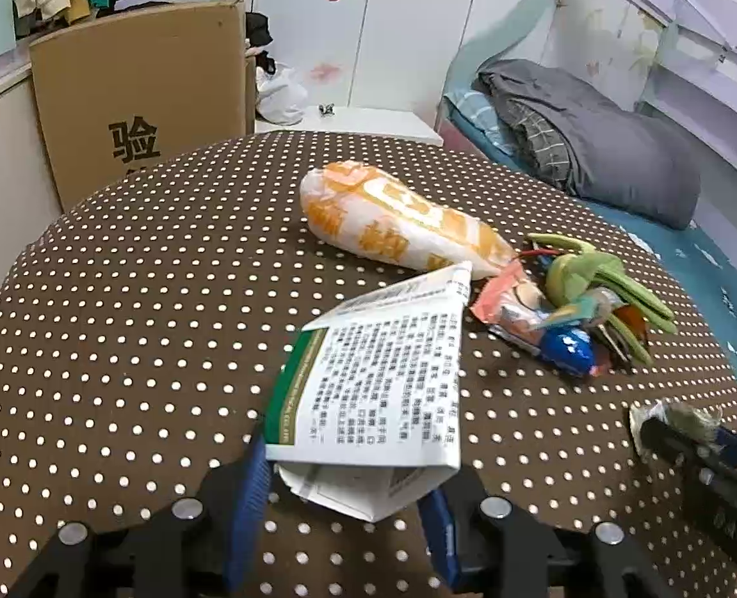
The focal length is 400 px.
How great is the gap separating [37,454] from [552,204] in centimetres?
42.8

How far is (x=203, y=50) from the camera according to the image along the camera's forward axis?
57.9 cm

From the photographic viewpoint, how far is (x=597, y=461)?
0.159m

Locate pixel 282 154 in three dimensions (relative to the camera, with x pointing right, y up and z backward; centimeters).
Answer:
(-7.3, 12.8, -32.4)

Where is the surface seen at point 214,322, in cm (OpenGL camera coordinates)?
(-7.4, -1.1, -18.1)

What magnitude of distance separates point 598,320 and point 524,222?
139mm

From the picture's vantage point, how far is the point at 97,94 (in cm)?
55.7

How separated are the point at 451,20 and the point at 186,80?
111.1cm

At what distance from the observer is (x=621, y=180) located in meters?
1.047

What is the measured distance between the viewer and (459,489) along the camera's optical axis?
8.1cm

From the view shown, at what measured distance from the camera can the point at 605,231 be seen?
0.338m

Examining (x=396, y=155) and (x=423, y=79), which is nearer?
(x=396, y=155)

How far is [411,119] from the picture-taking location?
1401mm

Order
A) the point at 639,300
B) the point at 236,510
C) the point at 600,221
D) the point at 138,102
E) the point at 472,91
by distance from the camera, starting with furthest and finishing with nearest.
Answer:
1. the point at 472,91
2. the point at 138,102
3. the point at 600,221
4. the point at 639,300
5. the point at 236,510

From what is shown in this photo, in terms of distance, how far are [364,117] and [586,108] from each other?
0.800 m

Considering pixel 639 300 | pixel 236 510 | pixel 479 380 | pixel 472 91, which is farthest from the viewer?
pixel 472 91

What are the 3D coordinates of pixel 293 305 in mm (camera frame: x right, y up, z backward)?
(-38, -3, -198)

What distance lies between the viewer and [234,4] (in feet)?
1.761

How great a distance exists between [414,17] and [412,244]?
1436 millimetres

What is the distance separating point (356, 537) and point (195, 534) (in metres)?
0.078

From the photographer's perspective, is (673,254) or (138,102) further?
(673,254)

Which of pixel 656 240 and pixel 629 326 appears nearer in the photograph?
pixel 629 326

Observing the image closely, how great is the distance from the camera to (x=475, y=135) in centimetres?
131.3
